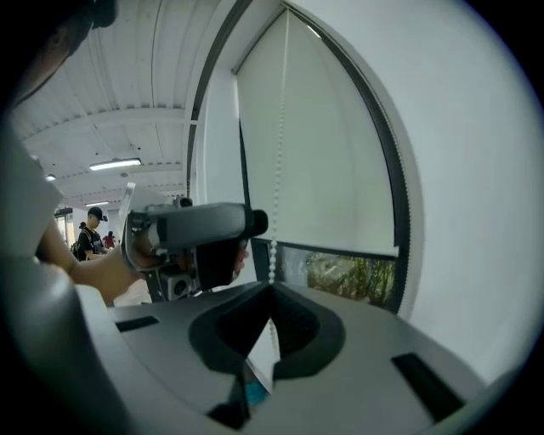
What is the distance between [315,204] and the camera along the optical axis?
0.437m

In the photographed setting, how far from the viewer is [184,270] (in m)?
0.119

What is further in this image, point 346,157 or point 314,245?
point 314,245

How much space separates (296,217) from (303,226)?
0.047 meters

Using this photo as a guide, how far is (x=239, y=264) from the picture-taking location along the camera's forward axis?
139 mm

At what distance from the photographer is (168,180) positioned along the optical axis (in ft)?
11.714

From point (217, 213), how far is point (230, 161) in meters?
0.822

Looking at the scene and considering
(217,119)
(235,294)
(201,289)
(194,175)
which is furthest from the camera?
(194,175)

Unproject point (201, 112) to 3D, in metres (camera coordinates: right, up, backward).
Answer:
(-0.991, 1.459, -1.319)

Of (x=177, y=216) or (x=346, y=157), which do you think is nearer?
(x=177, y=216)

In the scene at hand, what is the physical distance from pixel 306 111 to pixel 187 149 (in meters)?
2.729

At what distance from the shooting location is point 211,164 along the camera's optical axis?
70.7 centimetres

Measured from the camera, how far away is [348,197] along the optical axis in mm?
340

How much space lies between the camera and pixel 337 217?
38.0 cm

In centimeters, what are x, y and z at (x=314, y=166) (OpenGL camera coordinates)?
(14.1, 17.9, -41.4)

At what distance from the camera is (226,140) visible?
2.492 ft

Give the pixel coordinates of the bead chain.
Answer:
[274,247]

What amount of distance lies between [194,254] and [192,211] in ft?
0.244
